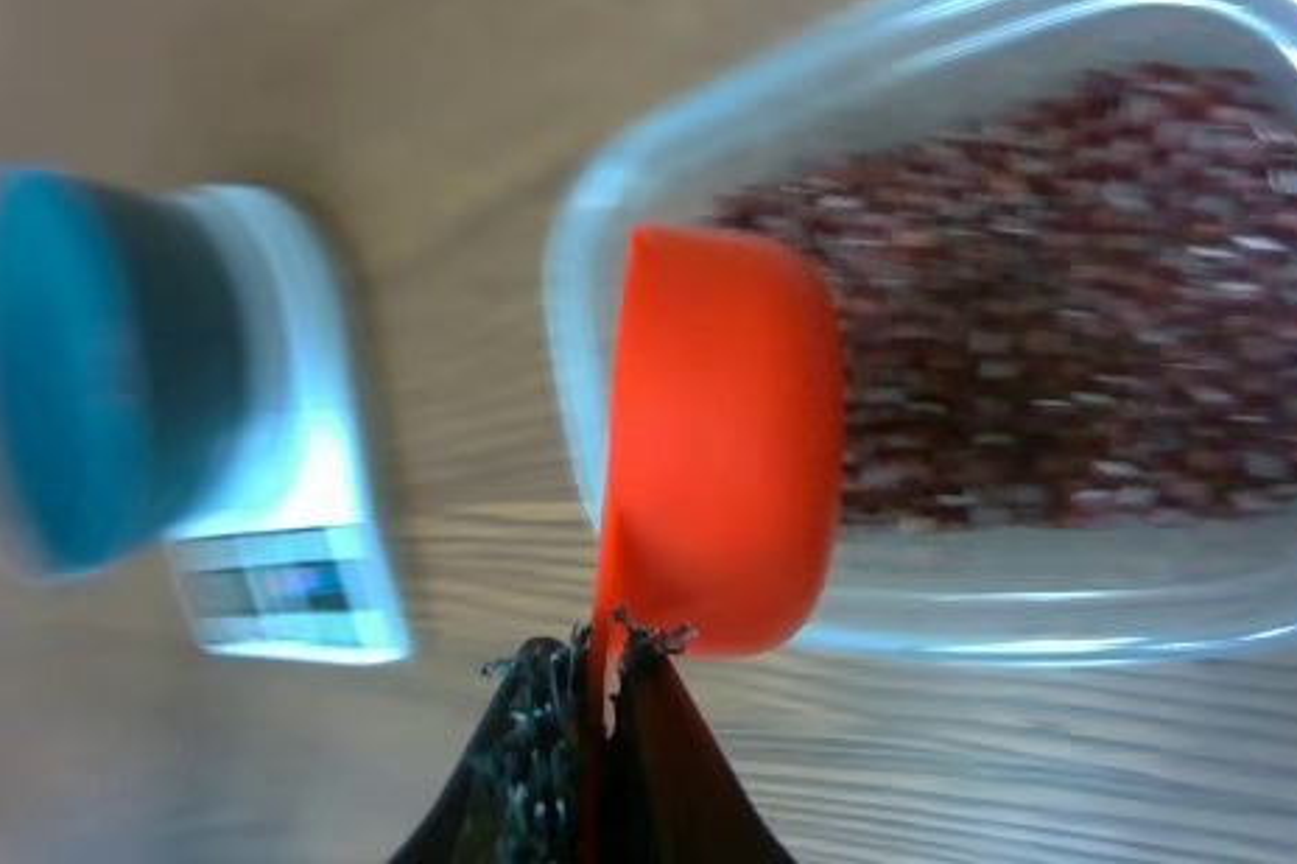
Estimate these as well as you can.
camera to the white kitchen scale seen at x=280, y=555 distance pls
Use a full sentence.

The estimated depth of the white kitchen scale seen at x=280, y=555 from the camera is 408 mm.

